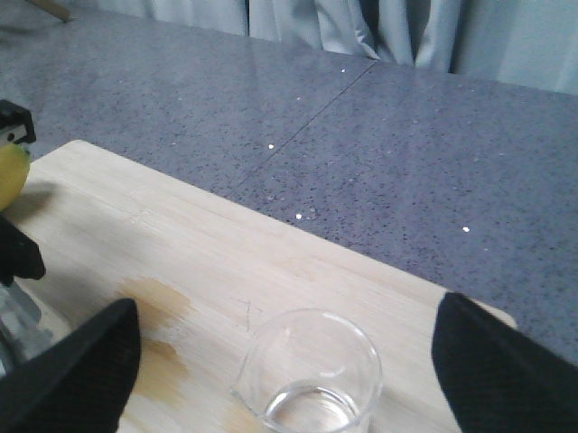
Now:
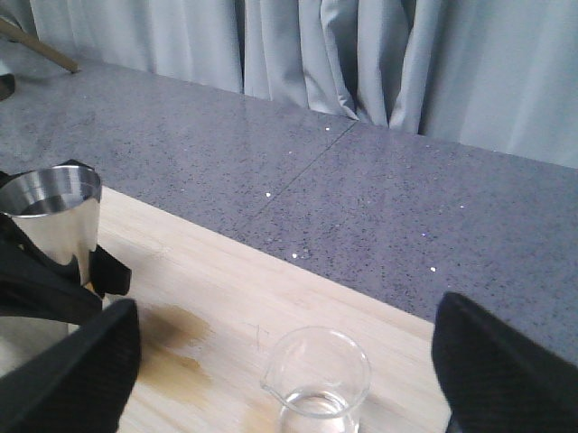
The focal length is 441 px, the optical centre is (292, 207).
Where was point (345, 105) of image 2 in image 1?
[363, 41]
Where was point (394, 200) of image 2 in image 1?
[419, 149]
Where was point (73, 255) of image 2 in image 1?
moved
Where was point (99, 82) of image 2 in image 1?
[92, 30]
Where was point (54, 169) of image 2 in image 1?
moved
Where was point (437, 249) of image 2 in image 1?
[471, 205]
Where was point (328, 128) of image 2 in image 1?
[343, 70]
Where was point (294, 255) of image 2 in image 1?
[299, 216]
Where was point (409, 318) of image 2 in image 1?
[436, 291]
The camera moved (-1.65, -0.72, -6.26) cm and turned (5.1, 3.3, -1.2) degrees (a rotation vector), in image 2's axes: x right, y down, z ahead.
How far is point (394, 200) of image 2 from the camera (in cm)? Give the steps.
Same point in image 1: (419, 149)
Lens distortion: small
Corrected for the turn = (419, 149) rotated by (-5.1, -3.3, 1.2) degrees = (392, 191)
Disparity in y = 191 - 200 = -9 px, too small to triangulate
Depth ≈ 47.1 cm
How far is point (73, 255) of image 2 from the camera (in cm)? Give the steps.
Same point in image 1: it moved, so can't triangulate
Depth ≈ 22.5 cm
